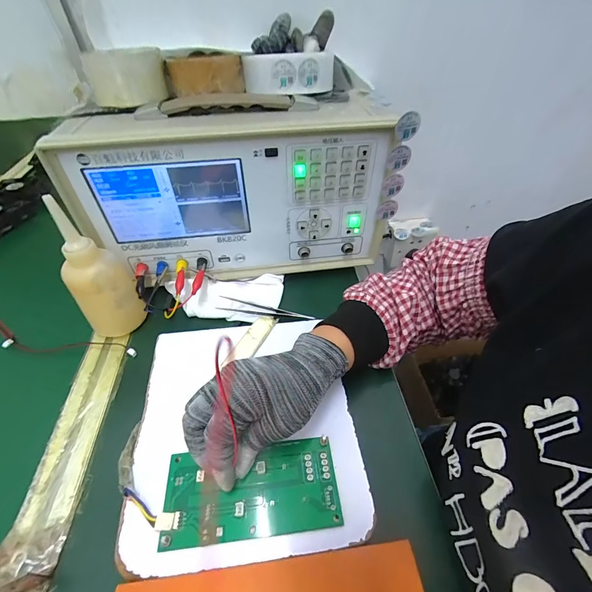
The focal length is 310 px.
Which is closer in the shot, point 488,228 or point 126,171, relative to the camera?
point 126,171

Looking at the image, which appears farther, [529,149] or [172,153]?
[529,149]

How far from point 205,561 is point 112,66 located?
1.464 ft

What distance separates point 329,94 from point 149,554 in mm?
464

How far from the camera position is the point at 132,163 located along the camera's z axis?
0.31 meters

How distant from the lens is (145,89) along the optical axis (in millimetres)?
338

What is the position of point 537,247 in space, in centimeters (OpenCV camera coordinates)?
(20.7, -4.2, 26.9)

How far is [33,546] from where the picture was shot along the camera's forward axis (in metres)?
0.23

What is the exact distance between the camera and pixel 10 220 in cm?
55.2

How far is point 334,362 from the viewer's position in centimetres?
27.4

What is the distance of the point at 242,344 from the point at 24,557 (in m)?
0.23

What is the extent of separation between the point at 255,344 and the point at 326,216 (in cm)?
17.6

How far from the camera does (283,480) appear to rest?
0.25 meters

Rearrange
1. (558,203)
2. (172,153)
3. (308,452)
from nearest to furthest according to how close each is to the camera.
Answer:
(308,452) < (172,153) < (558,203)

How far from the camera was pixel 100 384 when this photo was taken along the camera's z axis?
1.095ft

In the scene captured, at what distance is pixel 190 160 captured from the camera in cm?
31.9

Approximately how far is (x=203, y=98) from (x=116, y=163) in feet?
0.38

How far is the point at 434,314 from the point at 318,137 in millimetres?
223

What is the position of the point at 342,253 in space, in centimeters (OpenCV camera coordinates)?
(6.3, -5.8, 42.6)

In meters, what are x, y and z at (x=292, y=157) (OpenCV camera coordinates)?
(-0.004, -0.146, 0.331)

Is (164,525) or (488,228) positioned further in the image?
(488,228)

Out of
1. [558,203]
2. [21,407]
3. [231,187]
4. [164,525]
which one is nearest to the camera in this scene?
[164,525]

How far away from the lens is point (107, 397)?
1.063ft
